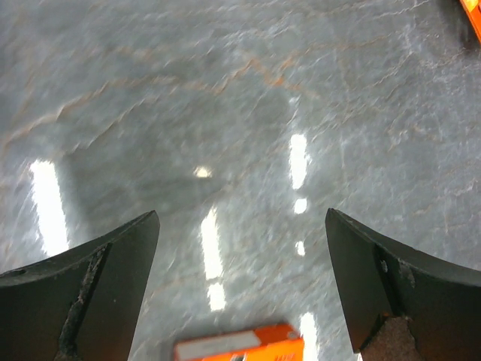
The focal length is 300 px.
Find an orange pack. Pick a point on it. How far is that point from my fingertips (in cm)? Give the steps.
Where the fingertips would meet: at (241, 218), depth ≈ 14.9 cm
Orange pack: at (278, 342), depth ≈ 22.2 cm
Forward = object depth − fingertip depth = 22.2 − 14.9 = 7.3 cm
Right of the fingertips ≈ 2.7 cm
Down from the fingertips ≈ 10.4 cm
Total distance = √(forward² + right² + down²) = √(7.3² + 2.7² + 10.4²) = 13.0 cm
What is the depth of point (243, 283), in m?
0.228
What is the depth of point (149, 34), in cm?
18.3
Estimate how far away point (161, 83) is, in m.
0.189
